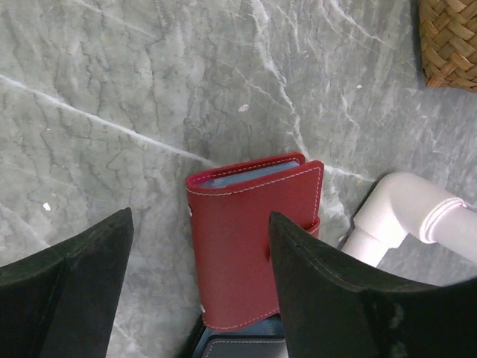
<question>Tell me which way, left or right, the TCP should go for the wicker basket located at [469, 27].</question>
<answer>Looks like right.</answer>
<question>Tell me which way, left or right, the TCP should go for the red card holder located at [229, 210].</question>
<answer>Looks like right.</answer>
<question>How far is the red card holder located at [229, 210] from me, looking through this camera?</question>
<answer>Roughly 6.4 in from the viewpoint.</answer>
